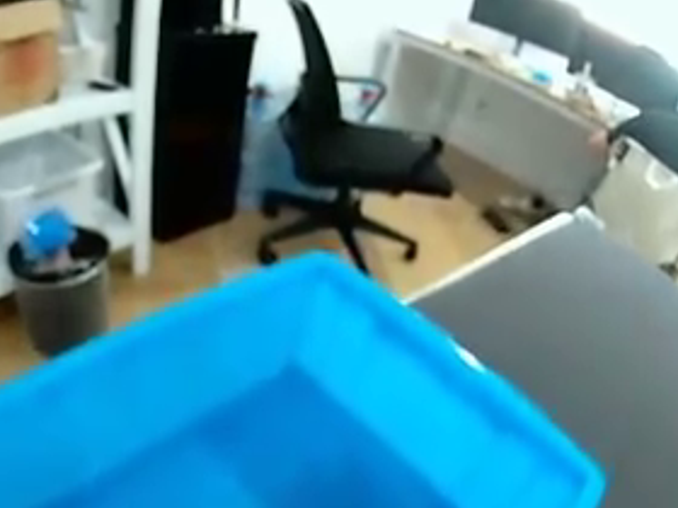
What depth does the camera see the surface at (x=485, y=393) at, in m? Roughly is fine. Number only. 0.20
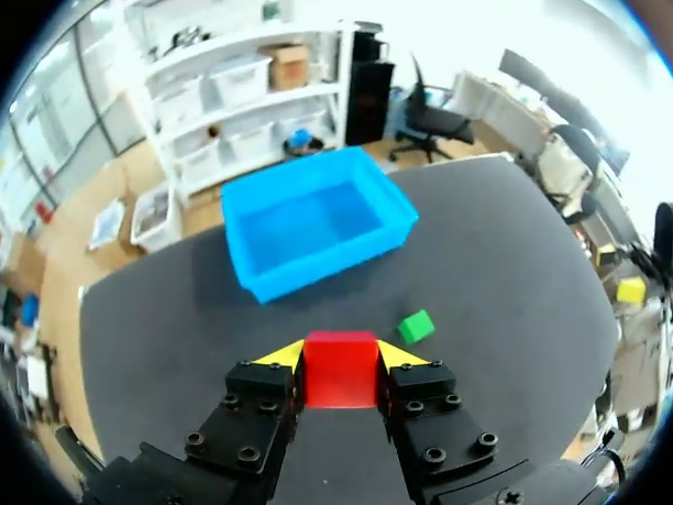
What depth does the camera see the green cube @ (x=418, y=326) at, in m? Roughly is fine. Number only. 0.25
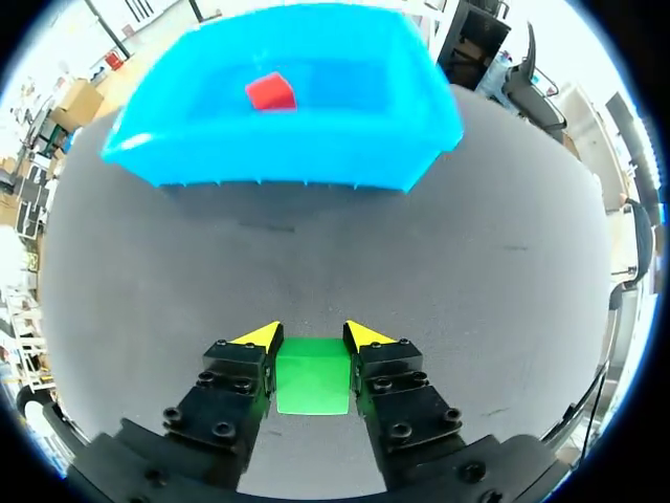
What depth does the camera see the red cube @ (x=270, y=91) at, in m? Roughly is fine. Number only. 0.13
